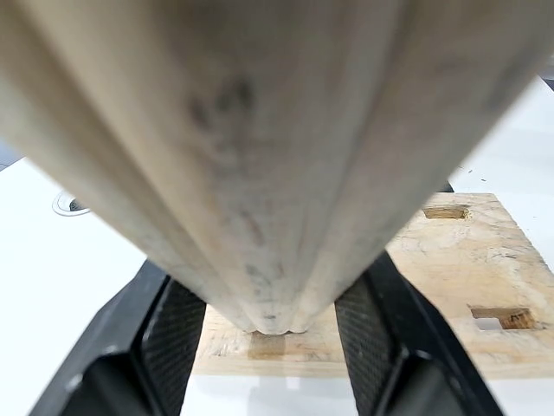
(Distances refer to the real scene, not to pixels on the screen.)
Operator: how far apart point (239, 314) and point (31, 331)
Robot: 16.8 cm
Operator: How much distance separates the camera from point (499, 261)?
Robot: 12.2 cm
Operator: Point (350, 367) — depth?
Robot: 7.0 cm
